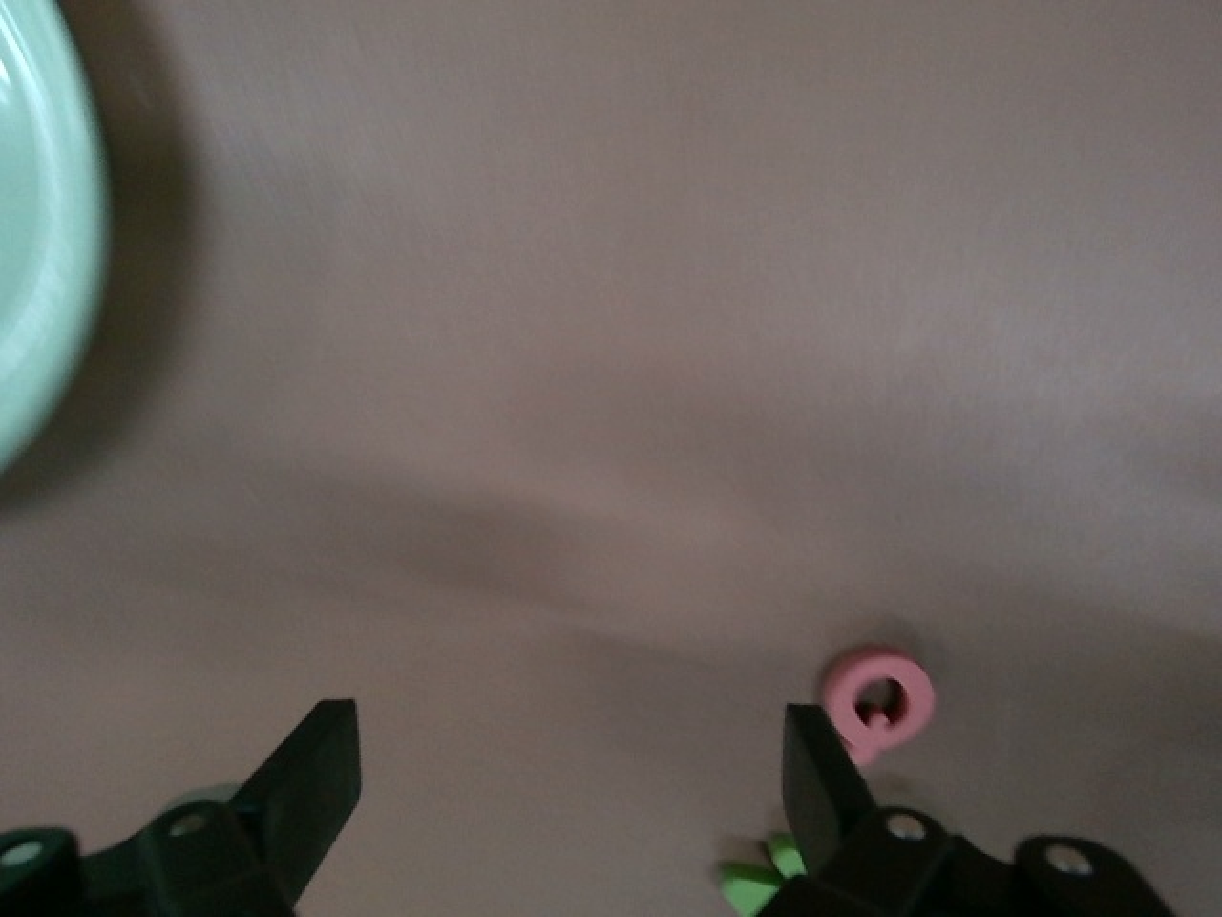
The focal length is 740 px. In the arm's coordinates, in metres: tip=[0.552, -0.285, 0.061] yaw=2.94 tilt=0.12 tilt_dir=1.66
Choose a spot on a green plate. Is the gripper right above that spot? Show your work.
Green plate: pixel (52, 190)
Spot straight below the gripper: (575, 623)
Gap right in the picture ≈ -0.122 m
Gap up in the picture ≈ 0.126 m
Picture right, in the arm's axes = (cos(yaw), sin(yaw)) = (cos(2.94), sin(2.94)) = (-0.980, 0.200)
Picture up, in the arm's axes = (-sin(yaw), cos(yaw)) = (-0.200, -0.980)
Move = gap right × picture right + gap up × picture up = -0.122 × (-0.980, 0.200) + 0.126 × (-0.200, -0.980) = (0.094, -0.148) m
Goal = tip + move = (0.552, -0.285) + (0.094, -0.148) = (0.646, -0.433) m
Distance to move = √(0.094² + (-0.148)²) = 0.175 m
Lined up (within 0.02 m)? 0.175 ≥ 0.02, so no
